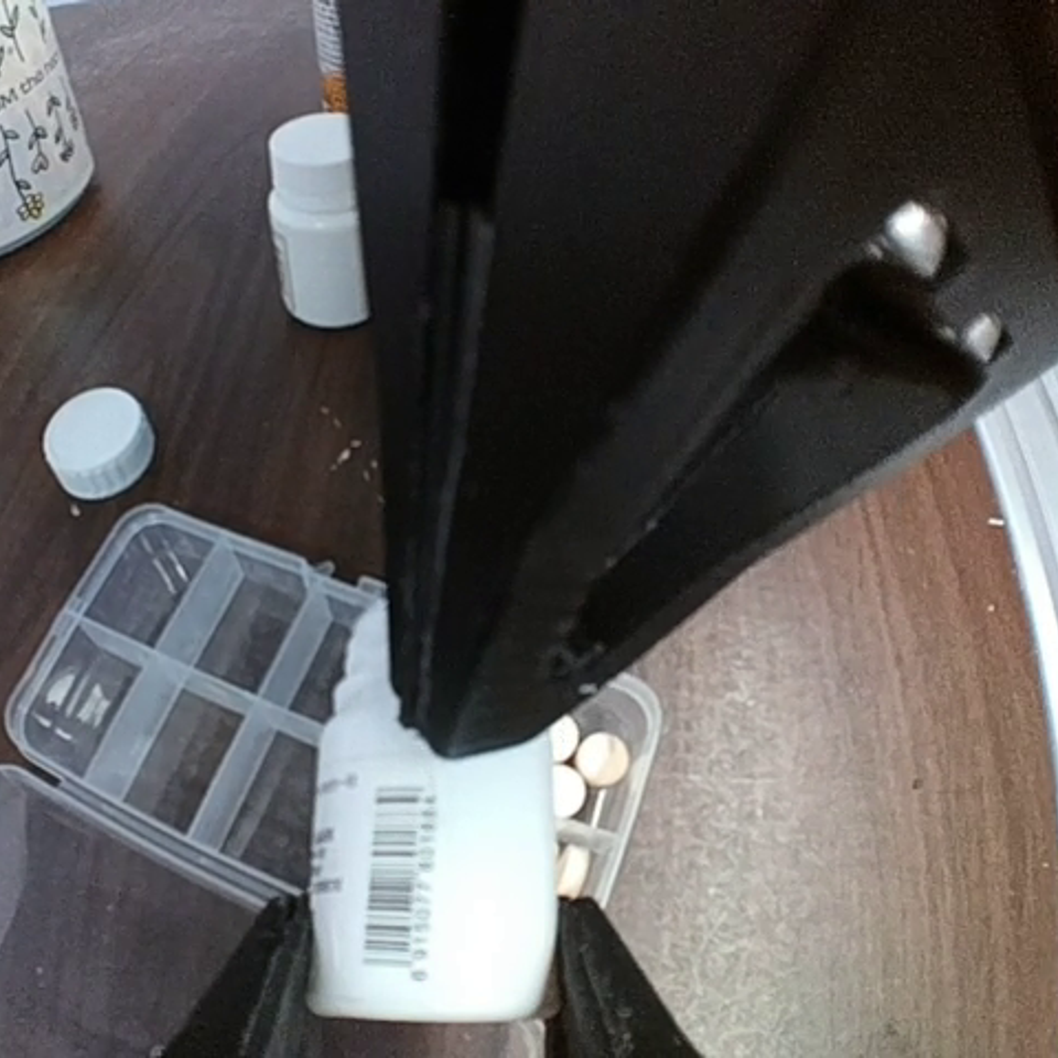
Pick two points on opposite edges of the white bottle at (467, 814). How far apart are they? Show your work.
Actual size ≈ 2.9 cm
Edges: (316, 809), (552, 818)
Size in the image = √((552 - 316)² + (818 - 809)²) = 236 px
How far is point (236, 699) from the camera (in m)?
0.151
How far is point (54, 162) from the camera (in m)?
0.232
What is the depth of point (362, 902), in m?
0.077
